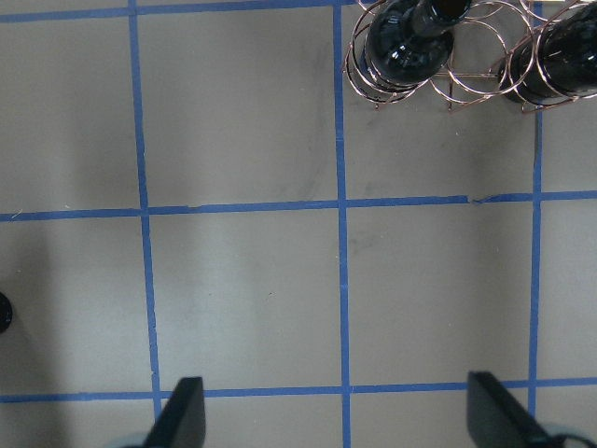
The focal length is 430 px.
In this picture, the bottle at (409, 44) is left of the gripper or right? right
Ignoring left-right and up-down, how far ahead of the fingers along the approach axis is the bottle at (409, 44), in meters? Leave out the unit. 0.191
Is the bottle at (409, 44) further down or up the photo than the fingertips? up
